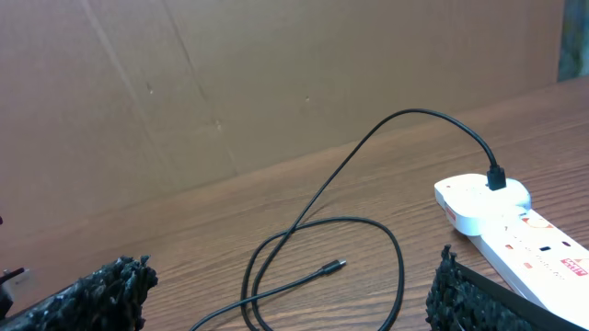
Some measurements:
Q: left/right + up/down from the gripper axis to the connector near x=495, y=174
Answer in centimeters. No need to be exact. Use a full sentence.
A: The sideways and vertical offset from the gripper's axis to the connector near x=495, y=174 is 19 cm right and 5 cm down.
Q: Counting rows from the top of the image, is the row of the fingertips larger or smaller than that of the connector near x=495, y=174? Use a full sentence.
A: The row number is larger for the fingertips.
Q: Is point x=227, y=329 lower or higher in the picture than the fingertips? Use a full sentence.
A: In the picture, point x=227, y=329 appears lower than the fingertips.
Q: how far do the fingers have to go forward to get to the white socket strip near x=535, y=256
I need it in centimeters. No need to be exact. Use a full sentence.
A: Looking down the gripper's axis, the fingertips are behind the white socket strip near x=535, y=256 by 12 cm.
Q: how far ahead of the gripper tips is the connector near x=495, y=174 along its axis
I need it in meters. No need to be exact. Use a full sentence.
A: Only counting the approach direction, the connector near x=495, y=174 is forward of the fingertip plane by 0.18 m.
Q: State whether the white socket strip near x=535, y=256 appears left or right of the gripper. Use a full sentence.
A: With the gripper as reference, the white socket strip near x=535, y=256 sits to the right.
